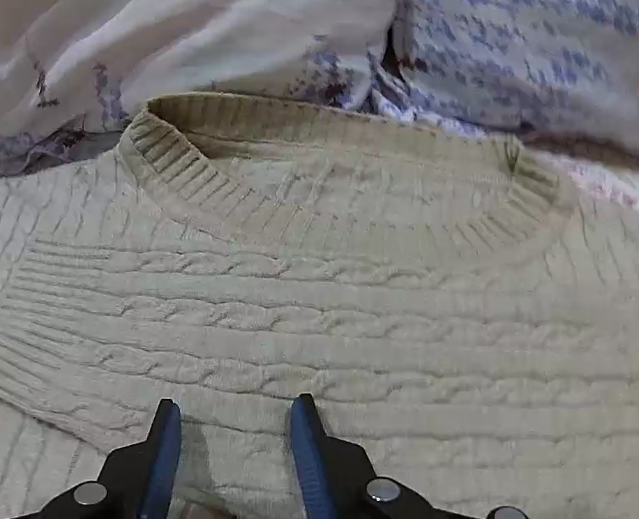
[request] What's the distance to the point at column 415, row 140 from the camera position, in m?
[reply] About 0.201 meters
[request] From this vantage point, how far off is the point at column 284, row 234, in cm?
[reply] About 16.8 centimeters
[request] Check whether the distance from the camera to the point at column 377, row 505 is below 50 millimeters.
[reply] No
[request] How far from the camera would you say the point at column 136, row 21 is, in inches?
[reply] About 7.2 inches
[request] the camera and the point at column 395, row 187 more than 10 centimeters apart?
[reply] Yes
